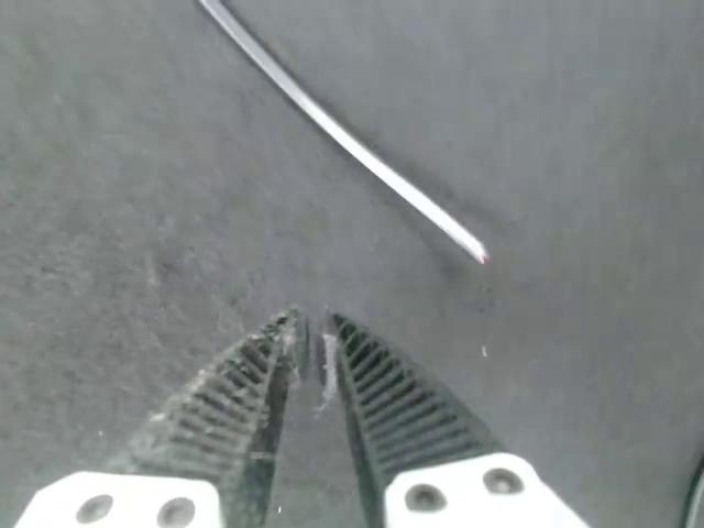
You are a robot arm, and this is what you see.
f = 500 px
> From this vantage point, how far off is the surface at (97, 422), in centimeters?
The surface at (97, 422) is at a depth of 18.0cm.
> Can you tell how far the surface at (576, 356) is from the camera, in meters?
The z-distance from the camera to the surface at (576, 356) is 0.180m.
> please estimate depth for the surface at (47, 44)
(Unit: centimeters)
The distance from the camera to the surface at (47, 44) is 13.9cm.
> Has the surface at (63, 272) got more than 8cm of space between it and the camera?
yes
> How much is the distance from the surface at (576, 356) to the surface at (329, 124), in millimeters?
Taking depth into account, the surface at (576, 356) and the surface at (329, 124) are 120mm apart.
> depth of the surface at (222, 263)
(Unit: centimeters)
The range from the camera to the surface at (222, 263) is 16.2cm.
